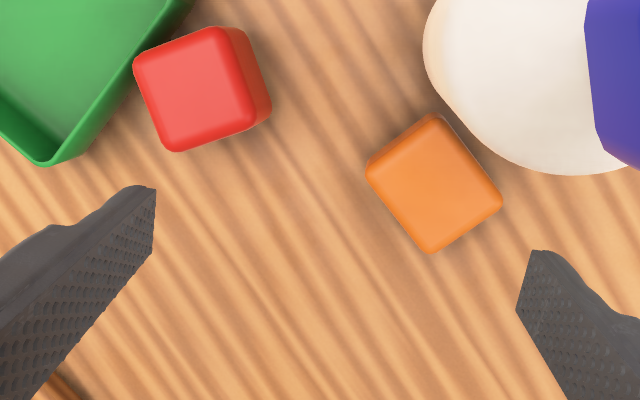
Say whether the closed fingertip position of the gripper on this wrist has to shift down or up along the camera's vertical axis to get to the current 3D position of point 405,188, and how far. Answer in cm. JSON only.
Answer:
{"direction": "up", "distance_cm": 2.3}

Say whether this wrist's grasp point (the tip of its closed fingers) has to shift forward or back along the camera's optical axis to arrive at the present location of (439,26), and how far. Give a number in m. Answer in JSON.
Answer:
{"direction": "back", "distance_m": 0.023}

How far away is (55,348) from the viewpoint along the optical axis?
0.138 meters

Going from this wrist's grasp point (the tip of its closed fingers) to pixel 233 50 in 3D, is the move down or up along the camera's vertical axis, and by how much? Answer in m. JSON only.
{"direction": "up", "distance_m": 0.086}

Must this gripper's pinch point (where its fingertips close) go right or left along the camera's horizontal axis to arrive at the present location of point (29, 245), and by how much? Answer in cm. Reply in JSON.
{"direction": "left", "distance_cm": 7.7}

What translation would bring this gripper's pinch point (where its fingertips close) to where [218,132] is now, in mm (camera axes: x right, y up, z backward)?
(-54, 49, -70)

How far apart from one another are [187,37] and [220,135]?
4.6 cm

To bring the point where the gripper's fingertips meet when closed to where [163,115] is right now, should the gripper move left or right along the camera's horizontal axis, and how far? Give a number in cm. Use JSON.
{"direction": "left", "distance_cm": 7.9}

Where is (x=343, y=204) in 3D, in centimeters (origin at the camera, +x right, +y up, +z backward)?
(1.3, -0.2, -32.9)

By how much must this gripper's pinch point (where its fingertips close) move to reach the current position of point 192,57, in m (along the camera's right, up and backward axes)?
(-0.064, 0.082, -0.062)

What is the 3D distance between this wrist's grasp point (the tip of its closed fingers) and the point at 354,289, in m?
0.138

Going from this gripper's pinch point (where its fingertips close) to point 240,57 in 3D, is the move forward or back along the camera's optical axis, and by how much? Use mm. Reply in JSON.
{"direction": "forward", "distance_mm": 71}

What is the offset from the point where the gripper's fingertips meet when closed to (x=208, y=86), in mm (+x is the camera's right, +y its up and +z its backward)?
(-57, 69, -64)

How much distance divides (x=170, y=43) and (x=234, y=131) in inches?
1.92

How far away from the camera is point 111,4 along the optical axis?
315mm

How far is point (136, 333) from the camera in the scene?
36.6 cm

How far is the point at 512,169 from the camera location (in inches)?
12.33

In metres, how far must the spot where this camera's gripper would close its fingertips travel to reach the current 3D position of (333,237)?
0.127

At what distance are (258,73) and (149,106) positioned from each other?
5.8 cm

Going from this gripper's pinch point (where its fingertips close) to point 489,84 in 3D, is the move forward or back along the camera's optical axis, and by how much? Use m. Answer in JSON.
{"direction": "back", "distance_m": 0.057}
